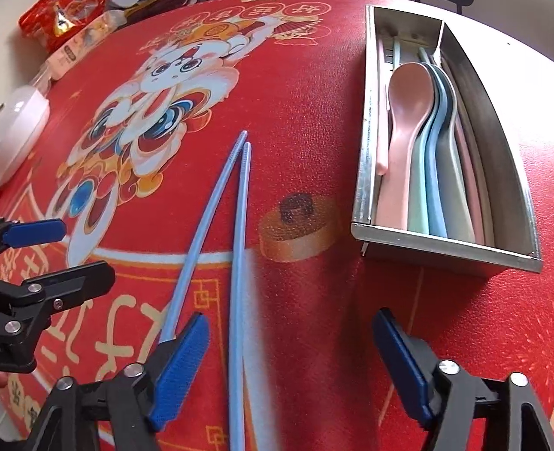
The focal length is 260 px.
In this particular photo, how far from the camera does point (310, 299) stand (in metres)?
0.129

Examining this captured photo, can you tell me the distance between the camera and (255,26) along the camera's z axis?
0.939ft

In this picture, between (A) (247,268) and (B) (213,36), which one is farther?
(B) (213,36)

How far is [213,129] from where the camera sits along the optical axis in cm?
19.7

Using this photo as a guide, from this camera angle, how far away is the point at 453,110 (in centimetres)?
13.5

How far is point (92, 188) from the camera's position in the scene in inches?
7.97

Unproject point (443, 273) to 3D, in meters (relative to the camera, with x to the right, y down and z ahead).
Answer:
(0.089, 0.024, 0.120)

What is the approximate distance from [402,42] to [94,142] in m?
0.359

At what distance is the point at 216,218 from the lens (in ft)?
0.522

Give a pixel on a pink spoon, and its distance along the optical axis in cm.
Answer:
(405, 106), 15.0 cm

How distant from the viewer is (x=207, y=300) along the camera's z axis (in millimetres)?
138

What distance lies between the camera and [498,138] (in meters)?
0.114

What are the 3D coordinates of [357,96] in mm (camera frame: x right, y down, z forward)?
(62, -103, 187)

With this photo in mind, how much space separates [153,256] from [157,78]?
9.42 inches

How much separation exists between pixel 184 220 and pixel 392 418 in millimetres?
165

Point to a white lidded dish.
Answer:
(10,136)

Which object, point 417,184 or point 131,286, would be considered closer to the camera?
point 417,184

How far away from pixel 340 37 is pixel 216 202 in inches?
9.42

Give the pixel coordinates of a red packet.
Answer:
[58, 11]

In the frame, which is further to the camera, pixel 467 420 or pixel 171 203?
pixel 171 203

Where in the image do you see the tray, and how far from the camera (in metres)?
(362,149), 0.112 metres
